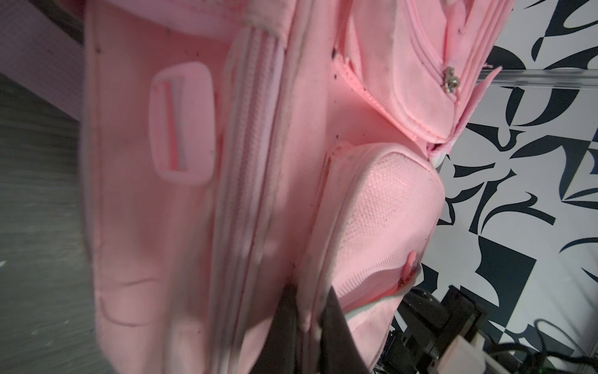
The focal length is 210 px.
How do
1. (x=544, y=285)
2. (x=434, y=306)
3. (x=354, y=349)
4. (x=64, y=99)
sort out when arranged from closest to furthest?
(x=354, y=349) < (x=64, y=99) < (x=434, y=306) < (x=544, y=285)

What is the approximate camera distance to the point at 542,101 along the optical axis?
2.033 ft

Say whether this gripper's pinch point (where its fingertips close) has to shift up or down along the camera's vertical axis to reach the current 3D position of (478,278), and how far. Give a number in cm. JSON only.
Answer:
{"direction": "down", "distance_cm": 24.4}

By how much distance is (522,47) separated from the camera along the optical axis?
55.8cm

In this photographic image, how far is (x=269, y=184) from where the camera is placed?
0.226 feet

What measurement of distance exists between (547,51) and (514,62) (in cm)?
7.5

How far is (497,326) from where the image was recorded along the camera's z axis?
620 mm

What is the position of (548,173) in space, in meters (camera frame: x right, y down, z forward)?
(0.693, -0.015, 0.595)

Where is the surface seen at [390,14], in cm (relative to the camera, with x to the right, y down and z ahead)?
(3.0, -5.5, 7.5)

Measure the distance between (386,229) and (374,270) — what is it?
0.089ft

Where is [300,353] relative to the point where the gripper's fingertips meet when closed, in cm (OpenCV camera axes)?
(-0.1, 0.4, -2.4)

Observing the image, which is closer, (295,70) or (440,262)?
(295,70)

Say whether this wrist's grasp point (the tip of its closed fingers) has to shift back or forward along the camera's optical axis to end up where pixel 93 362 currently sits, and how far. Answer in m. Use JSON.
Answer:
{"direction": "forward", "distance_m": 0.036}

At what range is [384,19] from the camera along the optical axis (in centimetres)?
7.6

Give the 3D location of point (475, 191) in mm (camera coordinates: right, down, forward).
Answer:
(563, 39, 693)

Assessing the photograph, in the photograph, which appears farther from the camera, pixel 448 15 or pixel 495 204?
pixel 495 204

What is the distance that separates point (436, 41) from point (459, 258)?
792 millimetres

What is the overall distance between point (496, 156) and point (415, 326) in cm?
68.7

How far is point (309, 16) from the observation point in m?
0.06

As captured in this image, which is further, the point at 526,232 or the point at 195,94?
the point at 526,232

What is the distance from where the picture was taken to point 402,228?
14.3 centimetres

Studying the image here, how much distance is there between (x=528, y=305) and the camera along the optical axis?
0.59 m

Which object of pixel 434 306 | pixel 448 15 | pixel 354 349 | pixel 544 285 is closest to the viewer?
pixel 354 349

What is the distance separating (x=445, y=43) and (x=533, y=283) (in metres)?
0.80

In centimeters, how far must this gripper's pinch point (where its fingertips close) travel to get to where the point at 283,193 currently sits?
5.1

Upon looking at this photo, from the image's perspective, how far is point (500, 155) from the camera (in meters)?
0.67

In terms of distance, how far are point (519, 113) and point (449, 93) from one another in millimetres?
775
